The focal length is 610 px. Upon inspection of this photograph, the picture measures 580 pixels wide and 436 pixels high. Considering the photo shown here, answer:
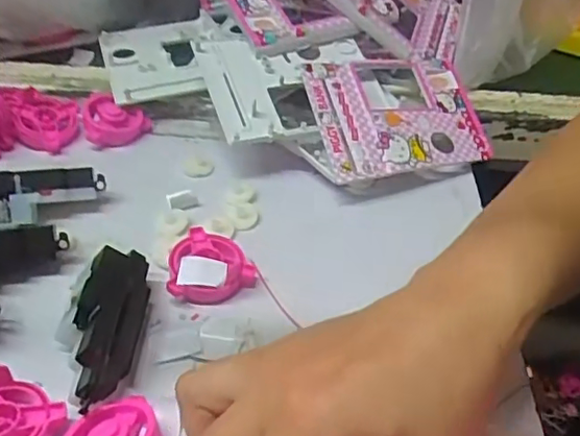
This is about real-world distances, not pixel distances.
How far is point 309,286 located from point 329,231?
0.046m

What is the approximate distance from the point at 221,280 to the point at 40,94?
263mm

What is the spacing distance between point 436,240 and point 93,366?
0.847 feet

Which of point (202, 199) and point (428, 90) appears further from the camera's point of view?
point (428, 90)

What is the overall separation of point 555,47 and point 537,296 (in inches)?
18.23

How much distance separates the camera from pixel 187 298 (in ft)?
1.243

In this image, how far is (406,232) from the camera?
0.457 m

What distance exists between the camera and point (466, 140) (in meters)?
0.494

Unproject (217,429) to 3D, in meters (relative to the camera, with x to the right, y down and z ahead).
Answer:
(-0.028, 0.080, 0.232)

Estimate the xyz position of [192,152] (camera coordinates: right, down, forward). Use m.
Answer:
(-0.080, -0.053, 0.505)

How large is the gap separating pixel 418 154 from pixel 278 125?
11.0cm

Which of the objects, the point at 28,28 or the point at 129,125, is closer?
the point at 129,125

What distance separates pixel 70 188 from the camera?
43.0 cm

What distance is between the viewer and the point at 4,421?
309 mm

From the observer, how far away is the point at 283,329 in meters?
0.373

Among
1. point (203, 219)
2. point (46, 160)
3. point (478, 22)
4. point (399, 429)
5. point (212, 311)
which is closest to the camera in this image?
point (399, 429)

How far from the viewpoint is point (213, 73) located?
499 mm

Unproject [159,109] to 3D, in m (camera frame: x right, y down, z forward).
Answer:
(-0.117, -0.097, 0.550)

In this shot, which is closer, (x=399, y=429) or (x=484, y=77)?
(x=399, y=429)

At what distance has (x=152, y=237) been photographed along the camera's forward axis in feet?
1.385

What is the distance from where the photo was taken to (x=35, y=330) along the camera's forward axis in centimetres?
36.6

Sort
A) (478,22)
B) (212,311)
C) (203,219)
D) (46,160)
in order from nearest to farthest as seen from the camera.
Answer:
1. (212,311)
2. (203,219)
3. (46,160)
4. (478,22)

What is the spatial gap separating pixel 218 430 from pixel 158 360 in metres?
0.134
